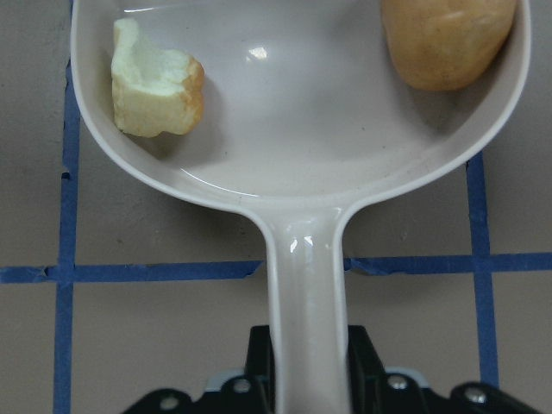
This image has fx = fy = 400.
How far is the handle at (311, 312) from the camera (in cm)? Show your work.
True size ≈ 2.8 cm
Edge pixels: (270, 314), (345, 311)
Apparent size = sqrt((345 - 270)^2 + (314 - 311)^2) = 75 px
Depth = focal length * true size / apparent size = 400 * 2.8 / 75 = 14.9 cm
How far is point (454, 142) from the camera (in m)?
0.208
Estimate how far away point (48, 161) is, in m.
0.241
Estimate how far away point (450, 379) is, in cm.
21.8
